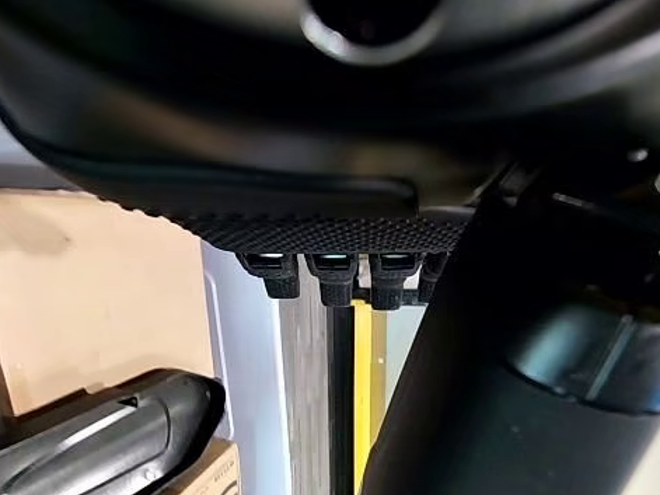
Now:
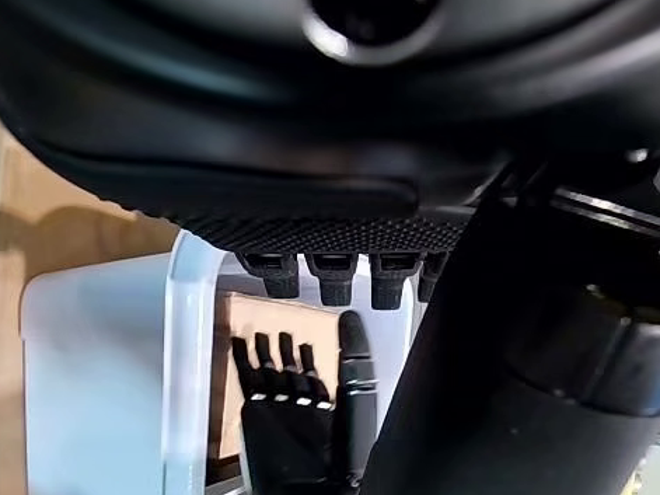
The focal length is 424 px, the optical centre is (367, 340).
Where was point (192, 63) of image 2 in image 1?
on the gripper
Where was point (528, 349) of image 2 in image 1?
on the gripper
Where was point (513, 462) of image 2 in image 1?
on the gripper
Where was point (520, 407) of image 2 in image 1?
on the gripper
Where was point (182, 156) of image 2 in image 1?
on the gripper
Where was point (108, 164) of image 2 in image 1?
on the gripper
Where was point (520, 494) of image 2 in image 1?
on the gripper
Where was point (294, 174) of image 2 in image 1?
on the gripper
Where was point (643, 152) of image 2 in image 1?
on the gripper
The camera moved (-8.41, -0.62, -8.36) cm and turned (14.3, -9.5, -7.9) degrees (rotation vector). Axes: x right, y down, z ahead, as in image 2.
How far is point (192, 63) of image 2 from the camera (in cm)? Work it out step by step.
In image 1: it moves with the camera, so can't triangulate
Depth ≈ 4.0 cm
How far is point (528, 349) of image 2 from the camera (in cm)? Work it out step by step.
In image 1: it moves with the camera, so can't triangulate
Depth ≈ 5.4 cm
